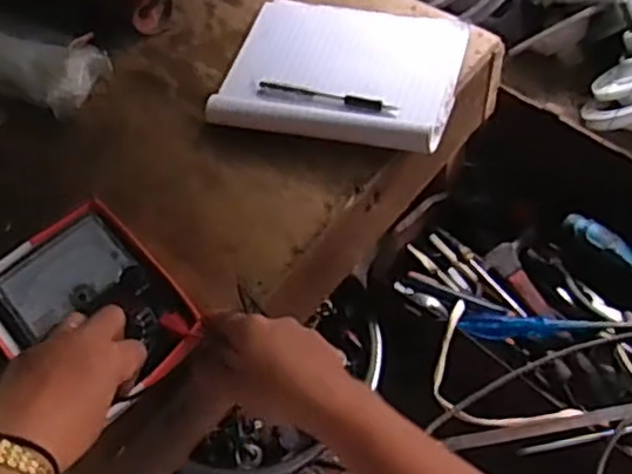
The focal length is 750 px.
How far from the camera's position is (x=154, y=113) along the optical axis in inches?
28.73

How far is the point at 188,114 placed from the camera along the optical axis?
0.727 m

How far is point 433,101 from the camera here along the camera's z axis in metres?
0.696

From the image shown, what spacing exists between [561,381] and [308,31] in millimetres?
448

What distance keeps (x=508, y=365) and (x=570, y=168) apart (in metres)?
0.224

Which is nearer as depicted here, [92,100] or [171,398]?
[171,398]

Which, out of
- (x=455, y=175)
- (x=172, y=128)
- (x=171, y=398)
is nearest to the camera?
(x=171, y=398)

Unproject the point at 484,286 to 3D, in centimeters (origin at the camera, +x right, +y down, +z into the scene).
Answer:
(19.1, 5.6, 84.7)

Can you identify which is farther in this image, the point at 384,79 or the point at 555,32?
the point at 555,32

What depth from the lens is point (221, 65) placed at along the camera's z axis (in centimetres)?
76.6

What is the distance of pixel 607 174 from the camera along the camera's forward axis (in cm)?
79.4

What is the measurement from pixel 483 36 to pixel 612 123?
0.170 metres

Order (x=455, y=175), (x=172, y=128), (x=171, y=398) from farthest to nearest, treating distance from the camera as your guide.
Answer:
(x=455, y=175) > (x=172, y=128) > (x=171, y=398)

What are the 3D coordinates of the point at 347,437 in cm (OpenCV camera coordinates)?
(1.9, 11.8, 44.2)

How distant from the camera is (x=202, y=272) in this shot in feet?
2.065

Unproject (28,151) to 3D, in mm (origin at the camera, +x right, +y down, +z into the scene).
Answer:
(-269, -80, 707)

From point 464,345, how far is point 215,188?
319 millimetres

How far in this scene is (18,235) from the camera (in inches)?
26.02

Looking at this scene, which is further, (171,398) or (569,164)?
(569,164)

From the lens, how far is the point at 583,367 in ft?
2.558

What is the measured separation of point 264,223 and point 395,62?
21.6cm

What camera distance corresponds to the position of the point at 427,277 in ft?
2.813

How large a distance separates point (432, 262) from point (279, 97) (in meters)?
0.285
